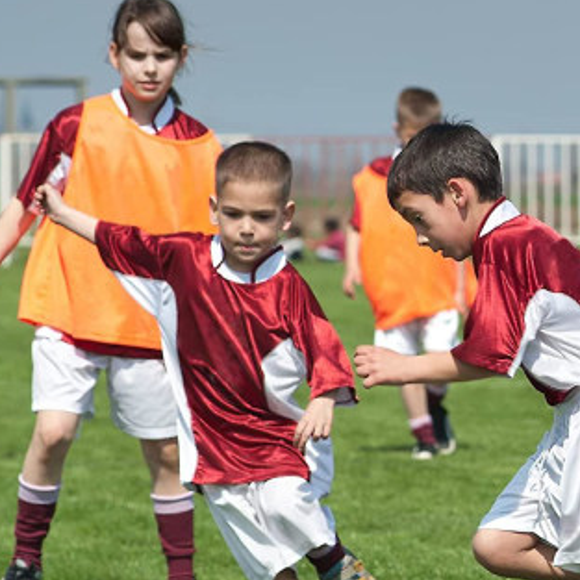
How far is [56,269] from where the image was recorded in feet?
43.2

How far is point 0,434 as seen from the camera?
24.2 metres

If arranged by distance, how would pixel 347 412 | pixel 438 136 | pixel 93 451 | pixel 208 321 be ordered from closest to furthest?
1. pixel 438 136
2. pixel 208 321
3. pixel 93 451
4. pixel 347 412

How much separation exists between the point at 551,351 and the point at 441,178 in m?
0.58

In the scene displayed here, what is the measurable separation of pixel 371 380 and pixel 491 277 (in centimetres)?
51

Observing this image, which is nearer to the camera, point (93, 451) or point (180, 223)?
point (180, 223)

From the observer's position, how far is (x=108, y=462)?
21.7m

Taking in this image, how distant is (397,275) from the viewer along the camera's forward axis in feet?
74.3

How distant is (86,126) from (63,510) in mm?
5404

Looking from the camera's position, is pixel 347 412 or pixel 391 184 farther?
pixel 347 412

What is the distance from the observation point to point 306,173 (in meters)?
71.9

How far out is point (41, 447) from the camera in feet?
43.9

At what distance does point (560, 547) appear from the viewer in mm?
9970

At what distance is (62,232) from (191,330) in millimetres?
1492

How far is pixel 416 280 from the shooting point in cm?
2260

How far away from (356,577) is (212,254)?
128 centimetres

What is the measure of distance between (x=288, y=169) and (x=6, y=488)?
331 inches

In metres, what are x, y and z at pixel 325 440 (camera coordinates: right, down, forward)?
(0.11, 0.47, 11.54)

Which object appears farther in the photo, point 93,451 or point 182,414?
point 93,451

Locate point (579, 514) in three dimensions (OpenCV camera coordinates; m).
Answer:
(0.78, 0.60, 9.82)

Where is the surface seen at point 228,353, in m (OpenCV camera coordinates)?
(-0.20, 0.20, 11.82)

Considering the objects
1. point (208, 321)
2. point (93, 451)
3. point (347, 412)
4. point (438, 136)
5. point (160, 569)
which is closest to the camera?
point (438, 136)

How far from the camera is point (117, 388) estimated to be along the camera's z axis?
43.6ft
